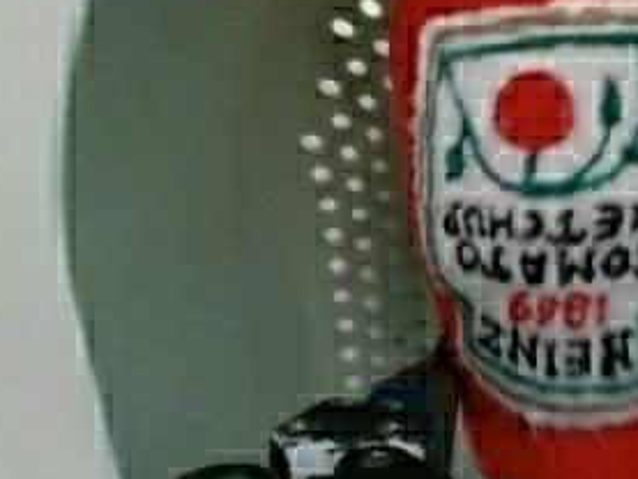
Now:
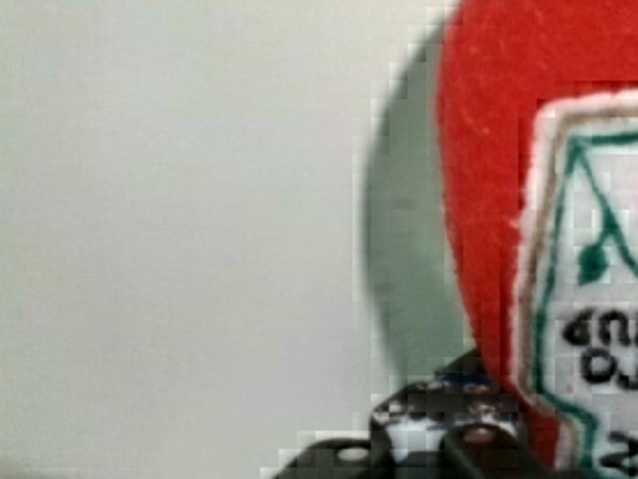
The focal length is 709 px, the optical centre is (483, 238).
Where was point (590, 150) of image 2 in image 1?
moved
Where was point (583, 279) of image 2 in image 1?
moved
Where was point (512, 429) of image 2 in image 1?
on the gripper
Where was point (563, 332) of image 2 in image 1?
moved
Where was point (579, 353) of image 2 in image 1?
moved
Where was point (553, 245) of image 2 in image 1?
moved
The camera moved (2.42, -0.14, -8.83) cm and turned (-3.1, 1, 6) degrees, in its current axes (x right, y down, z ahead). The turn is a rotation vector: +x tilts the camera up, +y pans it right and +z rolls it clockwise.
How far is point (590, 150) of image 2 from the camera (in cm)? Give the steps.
Same point in image 1: it moved, so can't triangulate
Estimated depth ≈ 12.0 cm
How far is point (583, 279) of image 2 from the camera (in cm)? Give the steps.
Same point in image 1: it moved, so can't triangulate
Estimated depth ≈ 12.2 cm
